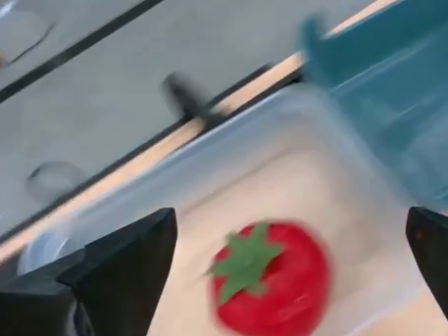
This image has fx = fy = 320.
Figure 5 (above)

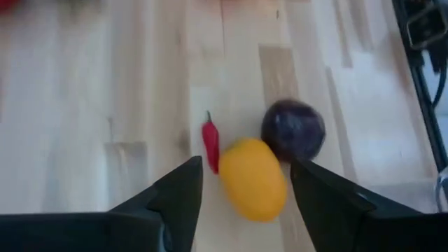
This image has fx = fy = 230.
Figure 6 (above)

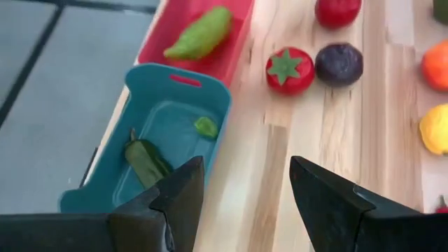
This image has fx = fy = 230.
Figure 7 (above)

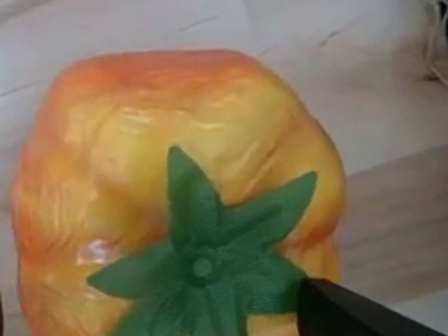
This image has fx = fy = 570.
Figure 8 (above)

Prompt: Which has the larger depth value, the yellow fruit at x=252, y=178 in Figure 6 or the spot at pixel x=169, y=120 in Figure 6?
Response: spot at pixel x=169, y=120 in Figure 6

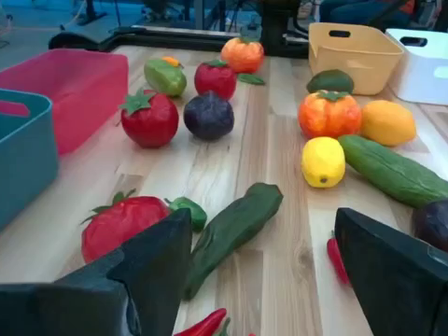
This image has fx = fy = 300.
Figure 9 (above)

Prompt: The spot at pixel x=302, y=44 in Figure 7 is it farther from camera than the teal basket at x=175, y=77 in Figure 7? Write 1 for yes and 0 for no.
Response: 1

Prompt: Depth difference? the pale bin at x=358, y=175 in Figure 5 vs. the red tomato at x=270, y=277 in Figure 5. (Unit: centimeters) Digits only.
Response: 6.3

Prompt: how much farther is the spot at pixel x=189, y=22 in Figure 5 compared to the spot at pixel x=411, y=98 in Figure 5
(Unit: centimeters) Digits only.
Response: 120.6

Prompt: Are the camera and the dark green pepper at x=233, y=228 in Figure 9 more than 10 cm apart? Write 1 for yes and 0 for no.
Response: 1

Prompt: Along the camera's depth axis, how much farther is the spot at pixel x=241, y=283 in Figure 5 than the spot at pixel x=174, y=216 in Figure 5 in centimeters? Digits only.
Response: 5.0

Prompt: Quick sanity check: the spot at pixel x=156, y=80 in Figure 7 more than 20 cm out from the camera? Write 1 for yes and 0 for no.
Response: 1

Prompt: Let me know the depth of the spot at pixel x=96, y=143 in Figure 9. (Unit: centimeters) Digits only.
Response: 38.8

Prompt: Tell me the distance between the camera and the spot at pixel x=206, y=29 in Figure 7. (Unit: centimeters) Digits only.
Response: 34.4

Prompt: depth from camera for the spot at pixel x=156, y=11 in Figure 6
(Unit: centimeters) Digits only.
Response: 26.2

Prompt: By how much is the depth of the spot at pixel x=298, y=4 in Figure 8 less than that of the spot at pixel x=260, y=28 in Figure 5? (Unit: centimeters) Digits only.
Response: 117.0

